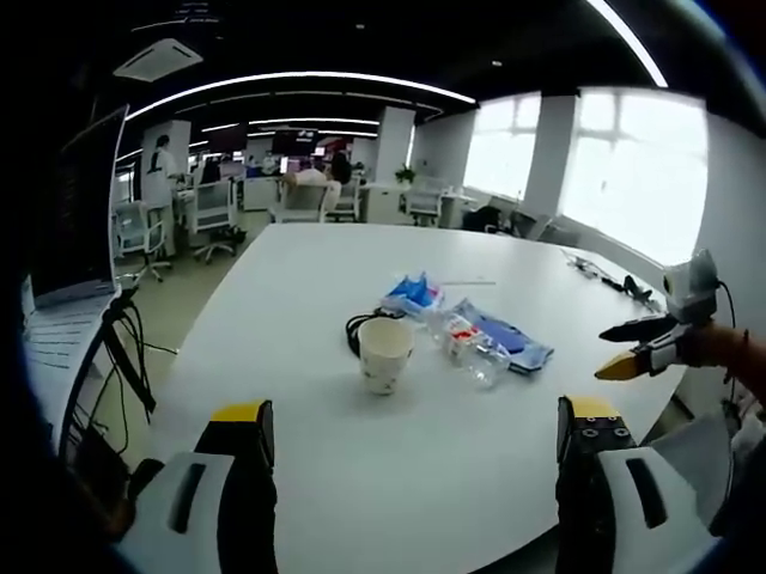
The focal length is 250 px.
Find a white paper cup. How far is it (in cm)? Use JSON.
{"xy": [387, 340], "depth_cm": 31.3}
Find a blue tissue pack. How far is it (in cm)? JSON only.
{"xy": [530, 355], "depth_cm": 40.3}
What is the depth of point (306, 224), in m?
1.010
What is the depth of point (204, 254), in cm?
247.9
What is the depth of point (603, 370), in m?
0.193
